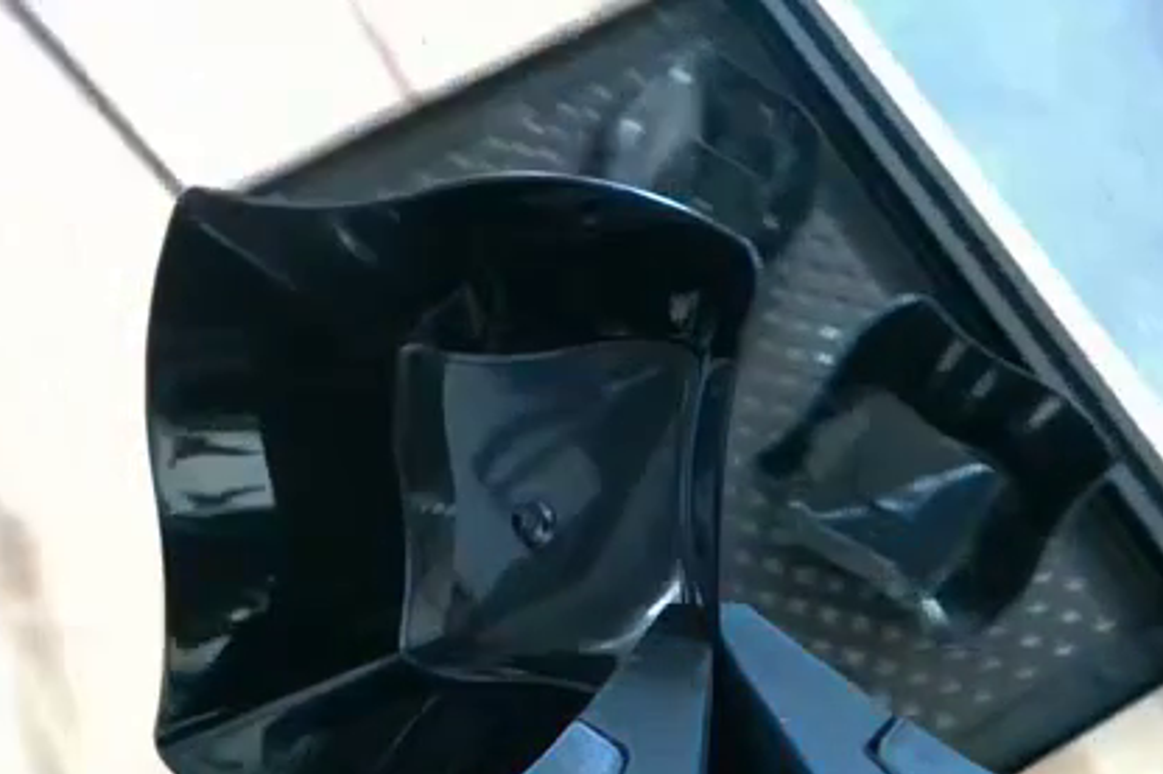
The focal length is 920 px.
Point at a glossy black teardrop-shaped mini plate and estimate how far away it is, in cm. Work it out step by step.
Pixel: (437, 353)
Opposite edges: (157, 502), (717, 502)
Span in pixels = 717 − 157 = 560 px
Actual span ≈ 7.9 cm
Depth = focal length × actual span / span in pixels = 920 × 7.9 / 560 = 13.0 cm
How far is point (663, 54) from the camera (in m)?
0.368
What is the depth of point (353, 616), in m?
0.138
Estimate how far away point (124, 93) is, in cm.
37.8
